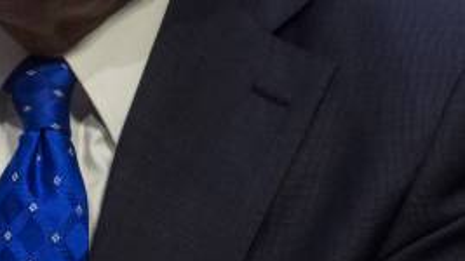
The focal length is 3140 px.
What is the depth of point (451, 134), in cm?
176.7
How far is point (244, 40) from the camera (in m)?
1.80
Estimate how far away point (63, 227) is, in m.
1.75
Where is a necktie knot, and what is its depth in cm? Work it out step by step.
Location: (42, 93)
Edge pixels: (35, 58), (49, 129)
Size in the image = √((49 - 35)² + (129 - 58)²) = 72 px
Actual size ≈ 4.1 cm
Depth = focal length · actual size / size in the image = 3140 · 4.1 / 72 = 178.8 cm
